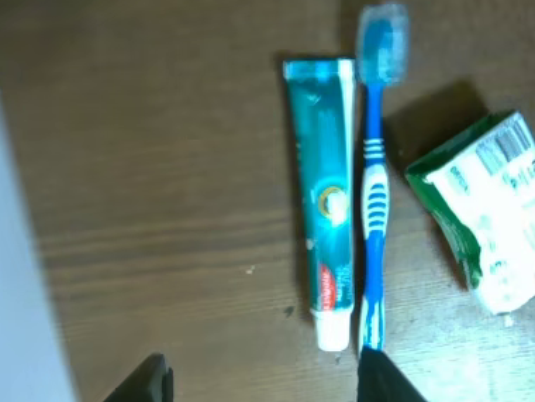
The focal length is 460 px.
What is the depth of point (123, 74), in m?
0.229
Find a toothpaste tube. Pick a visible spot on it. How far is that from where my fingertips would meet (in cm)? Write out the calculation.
Where the fingertips would meet: at (245, 379), depth ≈ 9.5 cm
Toothpaste tube: at (317, 78), depth ≈ 22.1 cm
Ahead = object depth - fingertip depth = 22.1 - 9.5 = 12.6 cm
Right of the fingertips ≈ 3.4 cm
Down from the fingertips ≈ -9.9 cm
Distance = √(ahead² + right² + down²) = √(12.6² + 3.4² + (-9.9)²) = 16.4 cm
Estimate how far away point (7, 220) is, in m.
0.221
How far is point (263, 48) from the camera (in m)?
0.228
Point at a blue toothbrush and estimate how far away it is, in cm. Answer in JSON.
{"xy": [380, 37], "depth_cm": 21.0}
